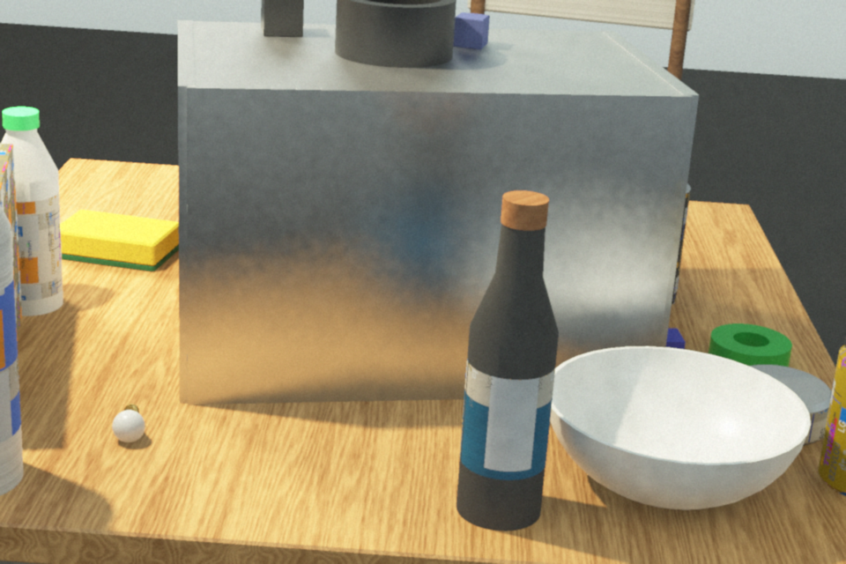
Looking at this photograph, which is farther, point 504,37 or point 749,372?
point 504,37

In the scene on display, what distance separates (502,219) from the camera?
926mm

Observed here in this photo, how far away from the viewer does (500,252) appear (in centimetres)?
93.3

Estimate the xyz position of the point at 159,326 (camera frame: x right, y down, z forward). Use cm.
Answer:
(-23.4, 3.9, 127.0)

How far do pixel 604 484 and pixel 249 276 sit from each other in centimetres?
31.4

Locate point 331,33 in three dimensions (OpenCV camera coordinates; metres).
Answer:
(-0.079, -0.216, 1.243)

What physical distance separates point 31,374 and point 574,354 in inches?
17.43

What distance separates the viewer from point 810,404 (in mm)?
1117

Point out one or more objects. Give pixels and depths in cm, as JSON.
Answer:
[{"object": "cube", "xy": [471, 30], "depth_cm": 121.0}, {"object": "sponge", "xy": [118, 240], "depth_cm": 138.5}]

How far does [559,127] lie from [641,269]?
0.463 feet

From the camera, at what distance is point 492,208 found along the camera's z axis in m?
1.111

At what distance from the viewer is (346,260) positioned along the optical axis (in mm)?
1108

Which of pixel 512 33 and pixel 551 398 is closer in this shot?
pixel 551 398

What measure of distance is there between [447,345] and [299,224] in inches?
6.26

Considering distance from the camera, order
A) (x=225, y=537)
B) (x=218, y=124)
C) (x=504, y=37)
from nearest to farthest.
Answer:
(x=225, y=537) < (x=218, y=124) < (x=504, y=37)

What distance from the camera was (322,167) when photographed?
42.40 inches

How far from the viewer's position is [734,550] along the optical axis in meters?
0.977

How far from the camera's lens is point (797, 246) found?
3668 millimetres
